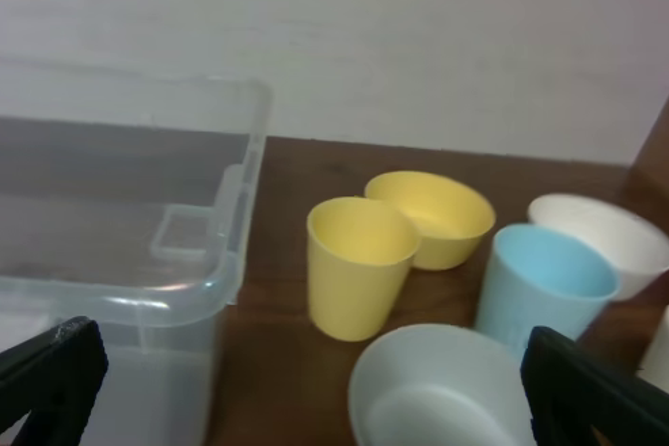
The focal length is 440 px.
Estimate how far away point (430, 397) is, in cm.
28.2
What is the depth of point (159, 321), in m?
0.156
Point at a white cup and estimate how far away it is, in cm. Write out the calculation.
Position in the image: (623, 236)
Endpoints: (562, 194), (653, 279)
Span in the image = sqrt((653 - 562)**2 + (279 - 194)**2) = 125 px
Physical span ~ 11.4 cm
Depth = focal length * physical span / span in the image = 440 * 11.4 / 125 = 40.1 cm
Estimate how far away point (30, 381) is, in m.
0.073
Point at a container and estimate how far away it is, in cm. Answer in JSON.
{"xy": [68, 174], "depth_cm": 39.5}
